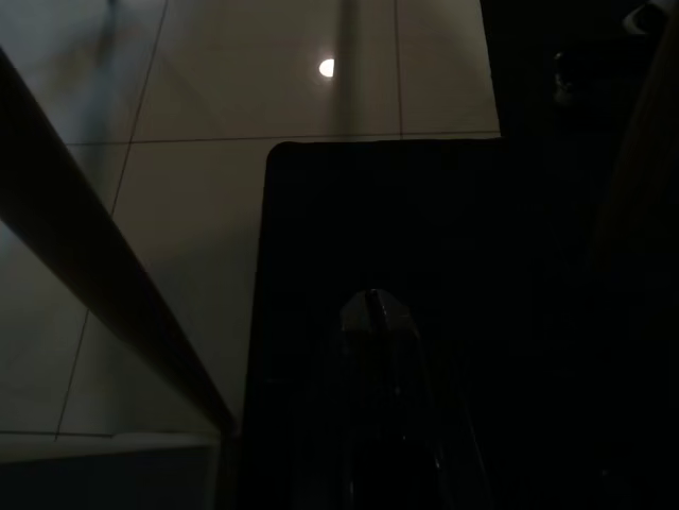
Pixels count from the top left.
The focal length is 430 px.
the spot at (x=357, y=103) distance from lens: 0.941 m
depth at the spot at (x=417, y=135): 0.890 m
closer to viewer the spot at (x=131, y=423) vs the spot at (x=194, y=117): the spot at (x=131, y=423)
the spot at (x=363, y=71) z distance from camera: 0.978 m
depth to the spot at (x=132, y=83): 1.033 m
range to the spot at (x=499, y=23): 0.991 m
